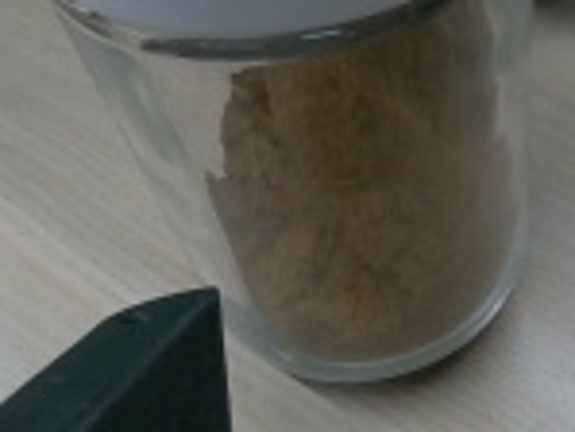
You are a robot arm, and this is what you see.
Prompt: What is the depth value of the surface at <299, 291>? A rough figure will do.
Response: 8 centimeters

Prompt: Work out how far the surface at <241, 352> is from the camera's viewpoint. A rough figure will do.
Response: 10 centimeters

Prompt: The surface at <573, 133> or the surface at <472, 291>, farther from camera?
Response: the surface at <573, 133>

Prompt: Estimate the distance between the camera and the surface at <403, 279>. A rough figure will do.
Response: 8 centimeters

